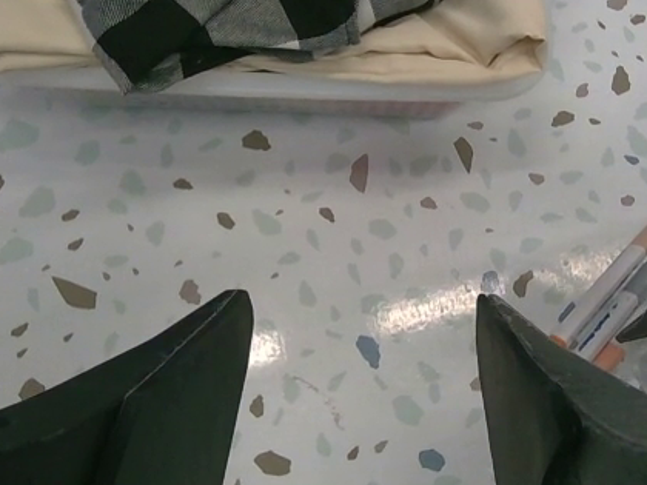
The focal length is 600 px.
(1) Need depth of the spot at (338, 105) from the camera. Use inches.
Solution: About 16.1 in from the camera.
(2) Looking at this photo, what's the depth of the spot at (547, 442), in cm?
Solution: Roughly 8.2 cm.
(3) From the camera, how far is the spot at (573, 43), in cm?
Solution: That's 42.8 cm.
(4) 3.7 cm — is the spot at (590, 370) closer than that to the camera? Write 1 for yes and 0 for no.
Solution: 0
